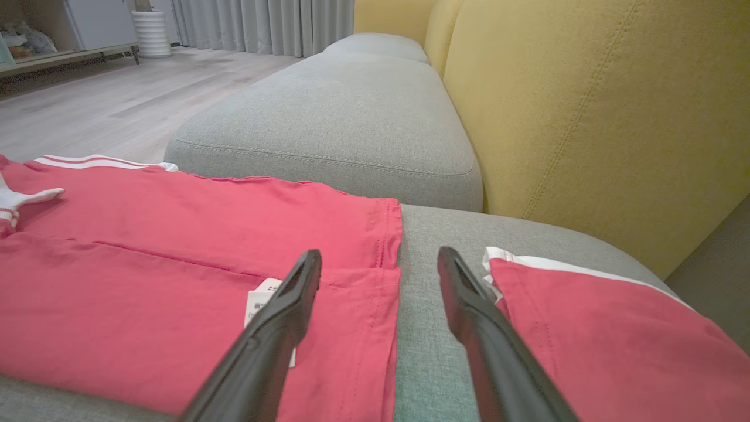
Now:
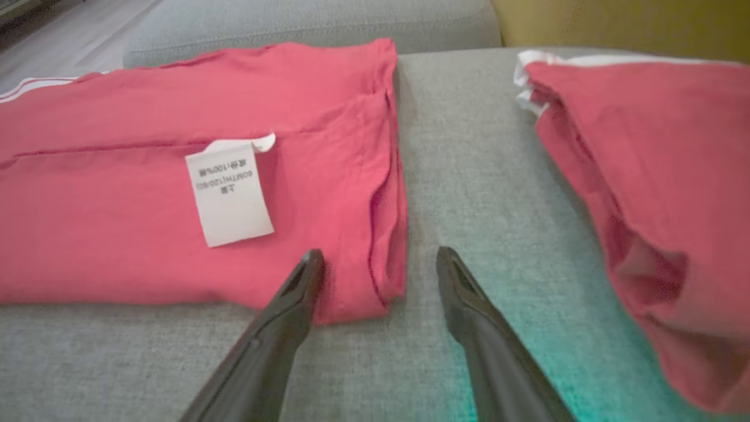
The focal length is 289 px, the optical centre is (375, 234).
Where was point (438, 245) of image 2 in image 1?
[411, 400]
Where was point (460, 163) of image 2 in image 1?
[436, 326]
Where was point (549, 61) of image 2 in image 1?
[508, 258]
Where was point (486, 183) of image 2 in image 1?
[454, 348]
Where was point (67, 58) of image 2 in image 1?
[105, 107]
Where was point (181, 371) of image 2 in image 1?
out of view
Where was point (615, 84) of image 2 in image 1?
[548, 295]
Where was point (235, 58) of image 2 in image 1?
[274, 188]
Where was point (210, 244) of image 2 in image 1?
hidden
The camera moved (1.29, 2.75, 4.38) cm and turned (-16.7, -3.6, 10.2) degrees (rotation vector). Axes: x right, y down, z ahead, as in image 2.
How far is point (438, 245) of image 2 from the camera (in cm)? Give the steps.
In image 1: (411, 400)
Lens distortion: small
With the camera's turn undone = (411, 400) rotated by (16.7, 3.6, -10.2) degrees = (444, 294)
Parallax in y = 294 - 245 = 49 px
Pixels from centre = 294 - 234 = 60 px
Depth = (focal length × move down - pixels from centre × move ahead) / parallax = (289 × 2.75 - 60 × 4.38) / 49 = (794.75 - 262.8) / 49 = 531.95 / 49 = 10.9 cm
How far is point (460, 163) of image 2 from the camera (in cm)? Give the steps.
In image 1: (436, 326)
Lens distortion: small
With the camera's turn undone = (436, 326) rotated by (16.7, 3.6, -10.2) degrees = (460, 227)
Parallax in y = 227 - 163 = 64 px
Pixels from centre = 227 - 234 = -7 px
Depth = (focal length × move down - pixels from centre × move ahead) / parallax = (289 × 2.75 - (-7) × 4.38) / 64 = (794.75 - (-30.66)) / 64 = 825.41 / 64 = 12.9 cm
